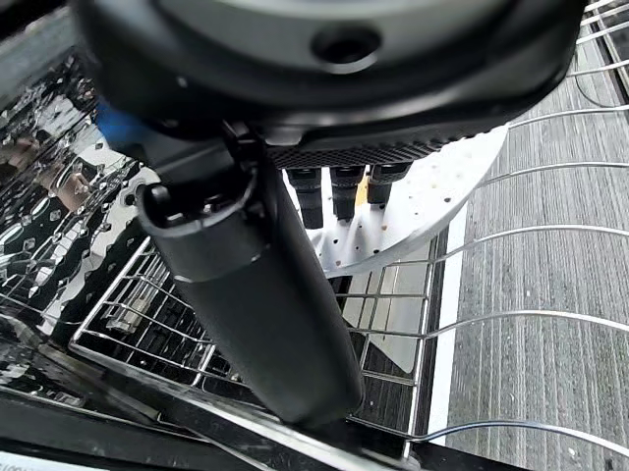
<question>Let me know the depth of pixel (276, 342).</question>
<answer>Roughly 7.7 cm.</answer>
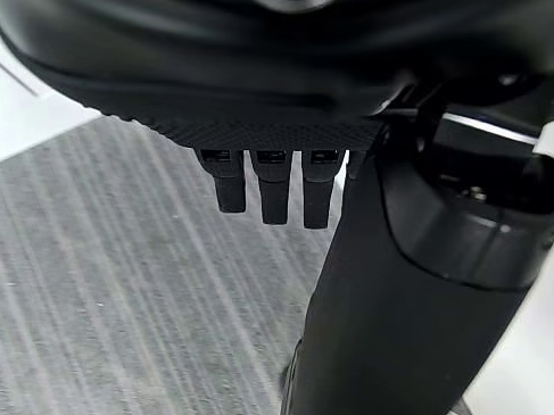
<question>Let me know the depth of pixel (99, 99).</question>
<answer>Roughly 6.6 cm.</answer>
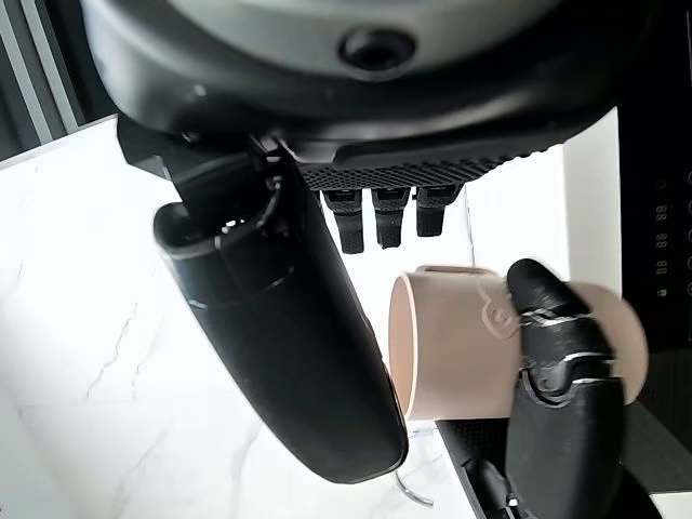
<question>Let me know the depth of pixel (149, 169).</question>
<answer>Roughly 5.6 cm.</answer>
